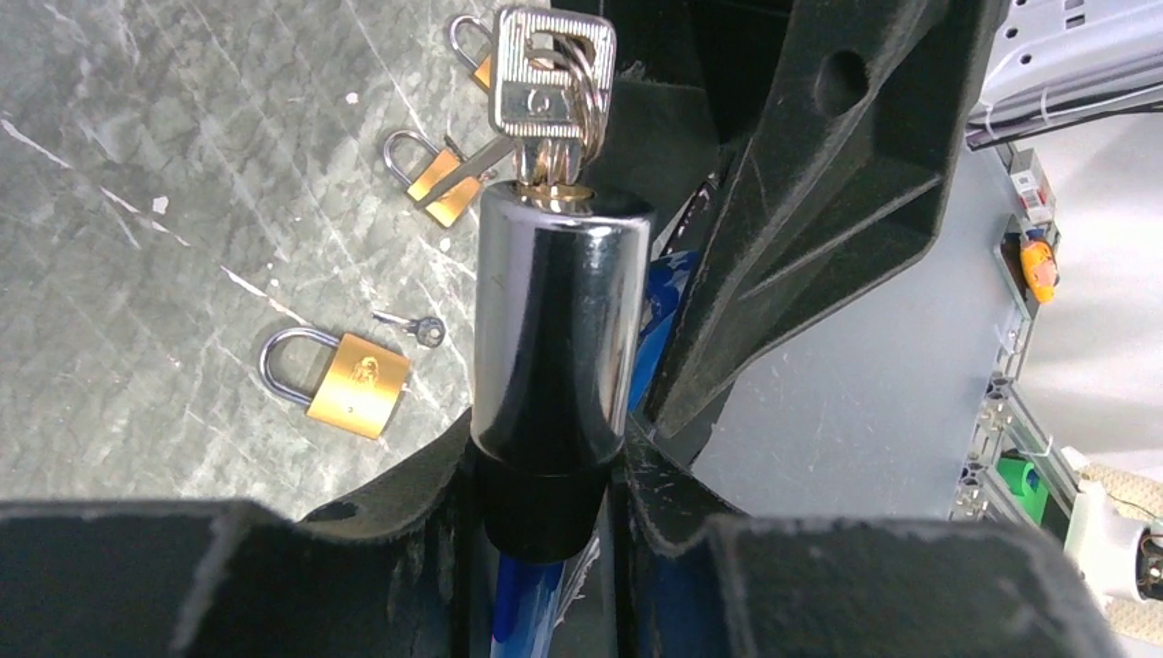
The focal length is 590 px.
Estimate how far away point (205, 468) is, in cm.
28.9
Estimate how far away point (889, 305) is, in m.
0.614
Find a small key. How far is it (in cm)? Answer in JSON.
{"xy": [425, 328], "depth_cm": 35.0}
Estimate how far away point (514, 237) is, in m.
0.086
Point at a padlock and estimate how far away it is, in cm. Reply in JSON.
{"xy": [353, 400], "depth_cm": 31.4}
